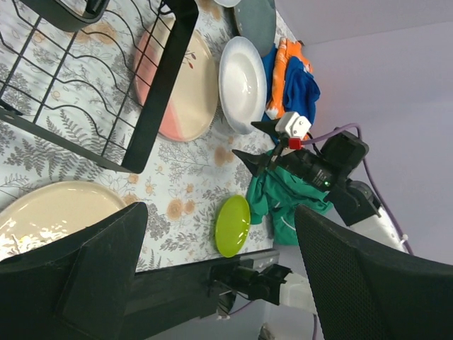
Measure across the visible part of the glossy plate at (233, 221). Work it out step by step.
Actual size ≈ 14.9 cm
Opposite edges: (227, 257), (237, 196)
Size in the image = √((237 − 227)² + (257 − 196)²) = 62 px
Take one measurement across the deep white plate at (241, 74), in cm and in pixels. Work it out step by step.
Actual size ≈ 21.2 cm
Opposite edges: (242, 37), (242, 134)
Size in the image = 134 − 37 = 97 px
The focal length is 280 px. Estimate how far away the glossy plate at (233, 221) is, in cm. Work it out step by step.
Distance = focal length × actual size ÷ size in the image = 280 × 14.9 ÷ 62 = 67.3 cm
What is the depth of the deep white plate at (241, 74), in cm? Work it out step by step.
Distance = focal length × actual size ÷ size in the image = 280 × 21.2 ÷ 97 = 61.2 cm
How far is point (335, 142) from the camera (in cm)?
49.7
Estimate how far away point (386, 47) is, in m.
0.859
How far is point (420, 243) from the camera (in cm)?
73.8
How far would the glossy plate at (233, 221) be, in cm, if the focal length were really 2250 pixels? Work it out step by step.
Distance = focal length × actual size ÷ size in the image = 2250 × 14.9 ÷ 62 = 540.7 cm
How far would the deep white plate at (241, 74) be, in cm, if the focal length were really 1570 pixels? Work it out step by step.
Distance = focal length × actual size ÷ size in the image = 1570 × 21.2 ÷ 97 = 343.1 cm
